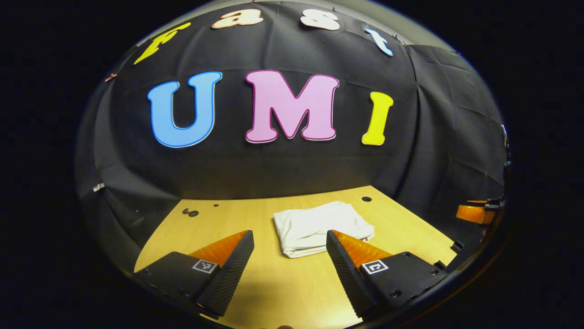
How far is the point at [276, 118] from where the picture was taken? Reply in plain English.
Answer: From the viewpoint of this photo, the point at [276, 118] is 48.3 centimetres away.
Can you estimate how far the point at [266, 221] is from the point at [374, 178]? Reply in plain English.
Answer: Straight-line distance, the point at [374, 178] to the point at [266, 221]: 64.4 centimetres.
How far does the camera sit from the point at [192, 85]? Reply in plain English.
Answer: Seen from the camera, the point at [192, 85] lies at a depth of 35.6 centimetres.
How do the point at [266, 221] and the point at [374, 178] compare, which is closer to the camera? Reply in plain English.
Answer: From the camera's viewpoint, the closer of the point at [266, 221] and the point at [374, 178] is the point at [266, 221].
